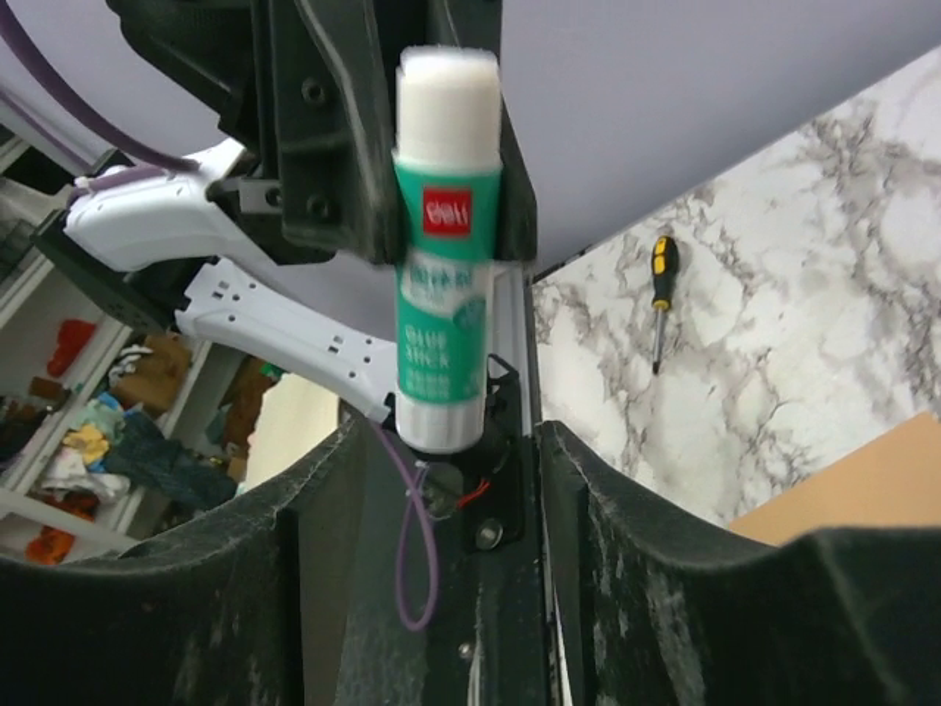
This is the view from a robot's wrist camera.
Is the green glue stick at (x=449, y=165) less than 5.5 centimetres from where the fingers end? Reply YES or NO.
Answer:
NO
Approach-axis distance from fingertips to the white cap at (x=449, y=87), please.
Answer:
0.008 metres
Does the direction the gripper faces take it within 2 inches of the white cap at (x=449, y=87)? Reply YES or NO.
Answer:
NO
